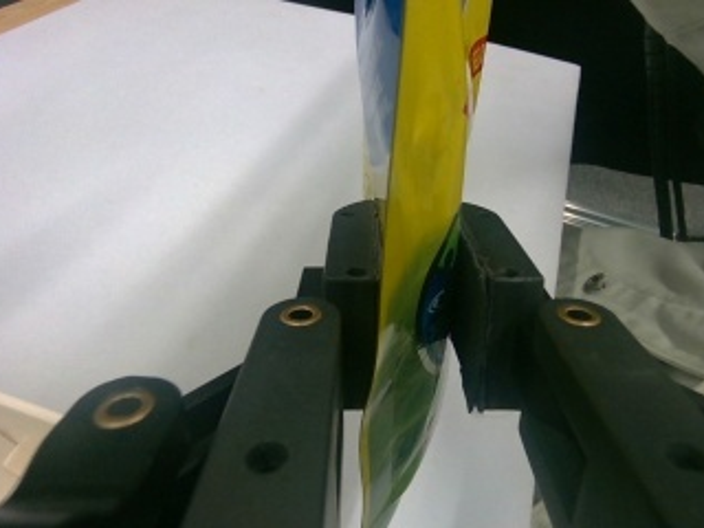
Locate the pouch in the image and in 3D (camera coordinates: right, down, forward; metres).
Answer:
(421, 199), at (0.011, -0.011, 0.077)

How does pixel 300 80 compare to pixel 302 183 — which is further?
pixel 300 80

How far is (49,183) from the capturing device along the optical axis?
304 mm

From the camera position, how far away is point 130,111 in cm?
36.7

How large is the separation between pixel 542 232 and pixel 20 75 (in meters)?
0.41

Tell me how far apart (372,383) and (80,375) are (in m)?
0.18

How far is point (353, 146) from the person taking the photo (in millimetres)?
350

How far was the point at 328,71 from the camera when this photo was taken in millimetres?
429

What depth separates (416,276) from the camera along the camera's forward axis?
0.275 feet

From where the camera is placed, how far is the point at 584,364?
0.06 m

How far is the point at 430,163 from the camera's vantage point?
0.244 ft

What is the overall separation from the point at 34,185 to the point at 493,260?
1.029ft

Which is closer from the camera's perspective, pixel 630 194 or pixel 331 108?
pixel 331 108

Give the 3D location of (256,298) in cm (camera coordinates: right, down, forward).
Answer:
(-4.9, 1.8, 25.0)

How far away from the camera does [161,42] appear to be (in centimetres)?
44.9

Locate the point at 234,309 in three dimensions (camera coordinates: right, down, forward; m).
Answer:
(-0.059, 0.023, 0.245)

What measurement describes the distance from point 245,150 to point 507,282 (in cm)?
29.4

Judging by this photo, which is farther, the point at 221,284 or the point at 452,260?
the point at 221,284
